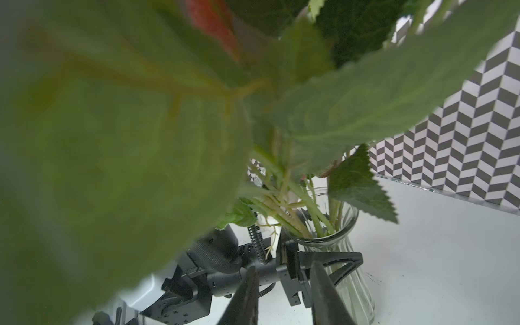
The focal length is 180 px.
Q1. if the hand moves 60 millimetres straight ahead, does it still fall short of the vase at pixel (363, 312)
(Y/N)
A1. Y.

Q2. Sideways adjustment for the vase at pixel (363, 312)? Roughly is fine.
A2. Right: 161 millimetres.

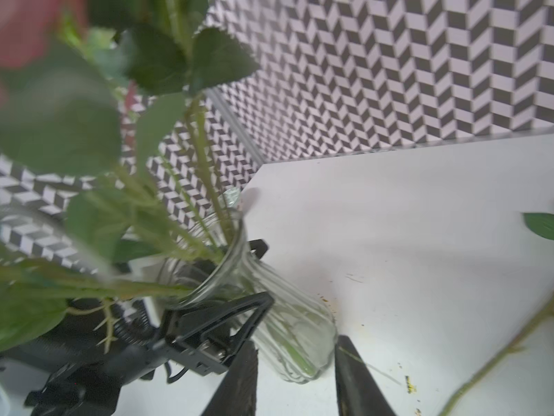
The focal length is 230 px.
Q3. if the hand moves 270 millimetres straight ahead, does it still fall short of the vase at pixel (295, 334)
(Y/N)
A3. N.

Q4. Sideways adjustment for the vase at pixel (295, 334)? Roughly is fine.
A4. Right: 21 millimetres.

